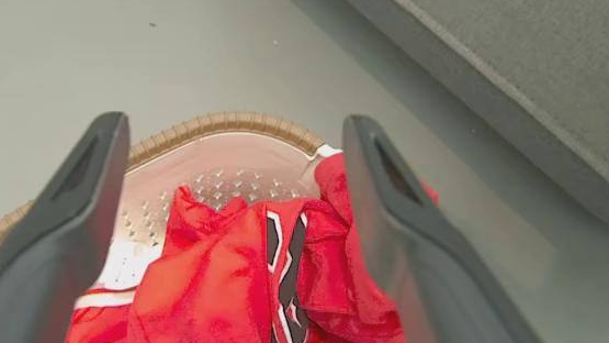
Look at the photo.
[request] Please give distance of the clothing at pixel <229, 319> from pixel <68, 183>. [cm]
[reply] 22.1
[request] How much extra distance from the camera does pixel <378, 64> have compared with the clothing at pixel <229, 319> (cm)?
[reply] 24.1
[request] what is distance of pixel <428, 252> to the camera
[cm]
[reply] 8.0
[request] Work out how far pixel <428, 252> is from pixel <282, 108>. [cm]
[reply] 42.0
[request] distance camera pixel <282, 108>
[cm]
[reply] 49.3
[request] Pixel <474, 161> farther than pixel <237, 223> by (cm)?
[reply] 20.0
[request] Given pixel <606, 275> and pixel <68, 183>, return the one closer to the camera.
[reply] pixel <68, 183>
